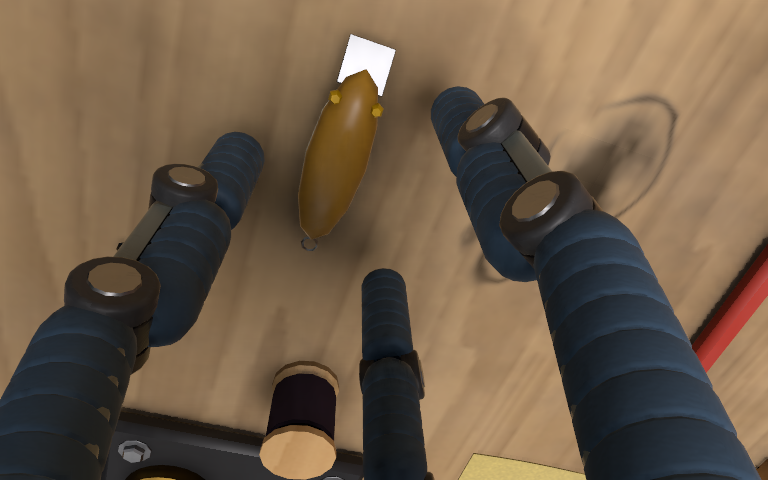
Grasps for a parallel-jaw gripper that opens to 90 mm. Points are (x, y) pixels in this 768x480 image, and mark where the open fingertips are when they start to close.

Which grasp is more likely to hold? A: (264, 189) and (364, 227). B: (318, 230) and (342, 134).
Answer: A

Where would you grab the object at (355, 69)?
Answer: [[276, 135], [393, 169]]

